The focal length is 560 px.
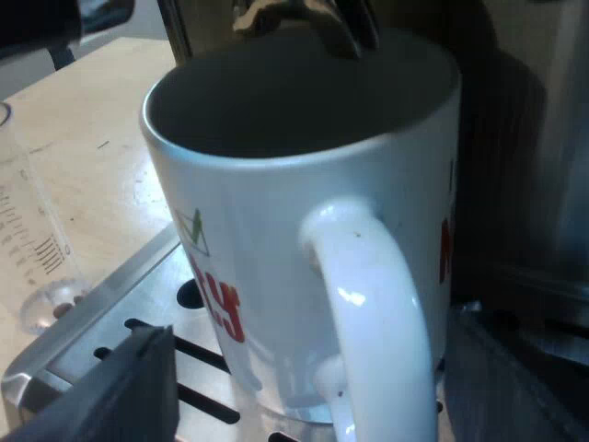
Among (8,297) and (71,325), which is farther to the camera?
(8,297)

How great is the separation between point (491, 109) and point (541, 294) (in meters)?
0.07

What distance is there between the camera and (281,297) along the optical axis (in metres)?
0.14

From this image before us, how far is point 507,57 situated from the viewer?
0.16 m

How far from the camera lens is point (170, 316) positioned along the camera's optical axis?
21.6cm

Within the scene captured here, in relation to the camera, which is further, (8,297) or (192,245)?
(8,297)

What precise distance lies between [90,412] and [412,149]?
8.0 cm

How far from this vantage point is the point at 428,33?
163 mm

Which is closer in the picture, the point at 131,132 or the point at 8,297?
the point at 8,297

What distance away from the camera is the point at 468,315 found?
4.27 inches

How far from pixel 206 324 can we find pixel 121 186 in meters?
0.23

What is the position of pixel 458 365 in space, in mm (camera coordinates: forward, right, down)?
(110, 30, 26)

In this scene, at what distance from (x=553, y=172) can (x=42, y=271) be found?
23.8 cm

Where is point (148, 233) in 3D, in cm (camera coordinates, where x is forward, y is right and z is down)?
(35.9, -9.8, 0.1)

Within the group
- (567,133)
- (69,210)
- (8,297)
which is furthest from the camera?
(69,210)

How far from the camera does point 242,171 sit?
0.367 ft

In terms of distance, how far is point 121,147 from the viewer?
0.46m

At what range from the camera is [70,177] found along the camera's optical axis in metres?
0.43

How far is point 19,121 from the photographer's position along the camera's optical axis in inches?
20.86

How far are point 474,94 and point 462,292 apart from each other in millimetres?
74

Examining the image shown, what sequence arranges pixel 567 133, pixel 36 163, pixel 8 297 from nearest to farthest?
pixel 567 133 → pixel 8 297 → pixel 36 163

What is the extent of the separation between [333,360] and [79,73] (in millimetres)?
559

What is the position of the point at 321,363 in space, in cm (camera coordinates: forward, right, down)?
(15.1, 0.5, 3.5)
